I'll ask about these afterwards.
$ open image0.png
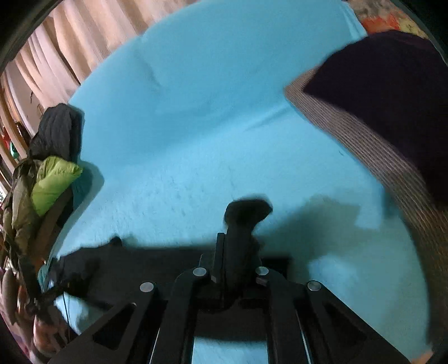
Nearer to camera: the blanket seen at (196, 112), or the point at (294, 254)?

The point at (294, 254) is nearer the lens.

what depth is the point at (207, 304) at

It's about 68 millimeters away.

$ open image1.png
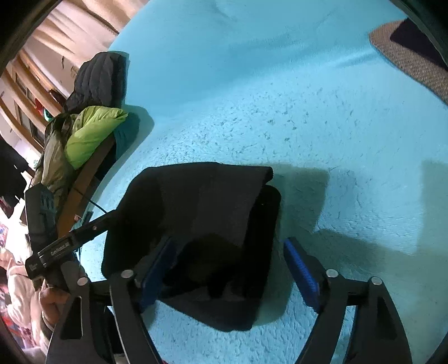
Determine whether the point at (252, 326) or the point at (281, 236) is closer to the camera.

The point at (252, 326), by the look of it.

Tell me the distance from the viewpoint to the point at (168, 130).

493 millimeters from the camera.

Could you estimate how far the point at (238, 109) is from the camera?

334 millimeters or so.

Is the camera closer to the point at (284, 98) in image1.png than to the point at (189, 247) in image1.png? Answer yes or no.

no

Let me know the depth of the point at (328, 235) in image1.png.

Its depth is about 128 millimeters.

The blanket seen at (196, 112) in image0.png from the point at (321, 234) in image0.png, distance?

466 millimeters

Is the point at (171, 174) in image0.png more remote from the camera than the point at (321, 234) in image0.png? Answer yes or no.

yes

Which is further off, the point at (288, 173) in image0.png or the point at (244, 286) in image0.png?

The point at (288, 173) in image0.png is further away.

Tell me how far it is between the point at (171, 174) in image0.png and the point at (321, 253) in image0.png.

I get 374 millimeters.

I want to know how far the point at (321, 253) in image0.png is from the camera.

About 171 millimeters from the camera.

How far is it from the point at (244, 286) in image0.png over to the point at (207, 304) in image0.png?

Approximately 21 millimeters.

